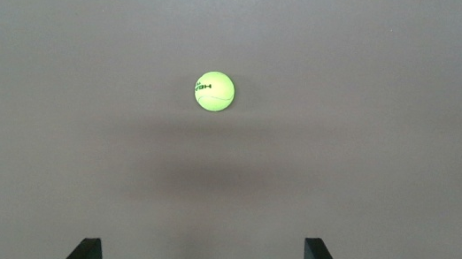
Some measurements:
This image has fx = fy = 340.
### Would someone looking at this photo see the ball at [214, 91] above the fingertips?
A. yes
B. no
A

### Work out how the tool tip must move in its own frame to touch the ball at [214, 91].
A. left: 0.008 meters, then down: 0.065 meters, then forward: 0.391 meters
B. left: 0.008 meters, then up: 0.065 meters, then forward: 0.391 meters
B

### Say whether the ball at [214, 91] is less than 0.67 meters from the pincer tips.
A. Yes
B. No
A

